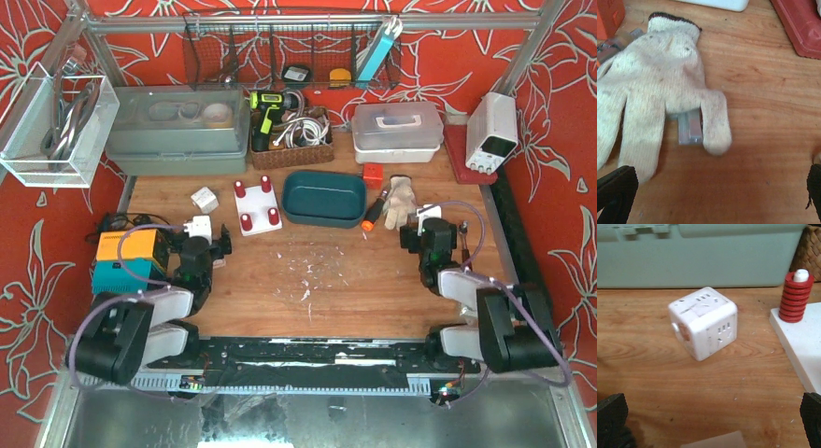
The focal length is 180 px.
In the left-right direction, how far is the work glove @ (651, 103) from the fingers?
A. left 0.055 m
B. right 0.055 m
=> A
